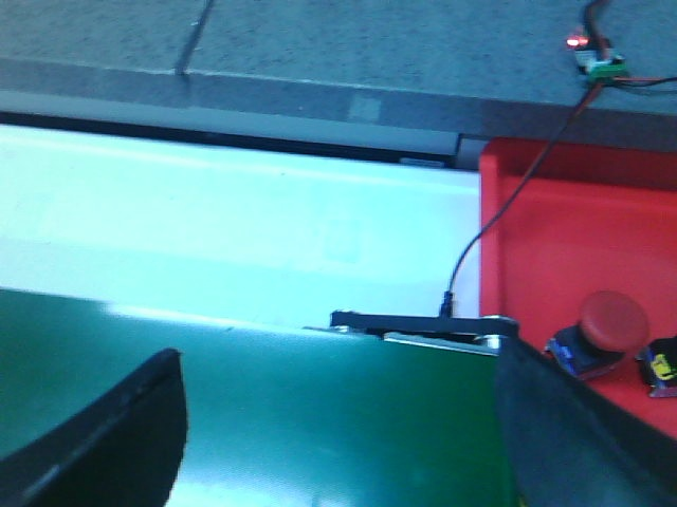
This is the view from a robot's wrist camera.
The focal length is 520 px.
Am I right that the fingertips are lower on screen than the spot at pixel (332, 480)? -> No
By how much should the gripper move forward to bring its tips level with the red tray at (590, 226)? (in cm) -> Approx. 29.4 cm
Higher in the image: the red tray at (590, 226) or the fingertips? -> The red tray at (590, 226)
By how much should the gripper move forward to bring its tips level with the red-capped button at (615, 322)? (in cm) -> Approx. 16.4 cm
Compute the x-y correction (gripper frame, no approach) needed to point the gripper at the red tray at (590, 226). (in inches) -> 8.0 in to the right, then 2.5 in down
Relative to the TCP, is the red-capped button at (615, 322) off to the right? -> Yes
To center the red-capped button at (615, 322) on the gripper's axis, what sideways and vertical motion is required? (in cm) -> 15.9 cm to the right, then 7.8 cm down
